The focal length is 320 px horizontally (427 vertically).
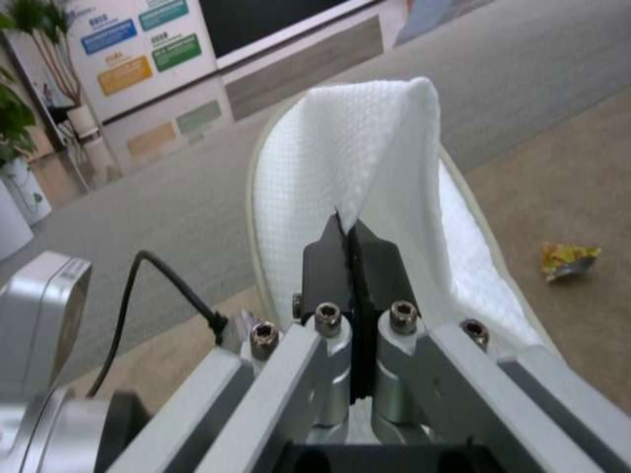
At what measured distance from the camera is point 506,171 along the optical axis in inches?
39.01

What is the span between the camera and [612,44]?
1.40m

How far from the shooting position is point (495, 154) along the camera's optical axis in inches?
42.77

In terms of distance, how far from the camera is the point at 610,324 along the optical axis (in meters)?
0.56

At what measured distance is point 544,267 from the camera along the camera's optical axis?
2.247 feet

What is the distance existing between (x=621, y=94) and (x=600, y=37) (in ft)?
2.07

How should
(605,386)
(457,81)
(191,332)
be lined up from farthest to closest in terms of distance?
(457,81), (191,332), (605,386)

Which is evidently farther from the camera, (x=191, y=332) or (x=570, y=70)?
(x=570, y=70)

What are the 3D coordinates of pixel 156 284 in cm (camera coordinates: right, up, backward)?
(-61.0, -14.5, -120.6)

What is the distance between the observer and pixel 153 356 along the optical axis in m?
0.92

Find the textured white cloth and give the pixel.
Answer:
(368,150)

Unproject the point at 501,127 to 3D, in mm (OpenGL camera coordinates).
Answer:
(718, 310, -1208)

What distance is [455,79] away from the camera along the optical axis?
5.847ft

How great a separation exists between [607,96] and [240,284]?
4.509ft

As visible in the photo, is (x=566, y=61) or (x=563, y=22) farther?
(x=563, y=22)

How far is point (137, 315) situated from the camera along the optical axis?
1.09 metres

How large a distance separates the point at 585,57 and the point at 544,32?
55.3 centimetres

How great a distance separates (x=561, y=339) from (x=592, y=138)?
673 mm
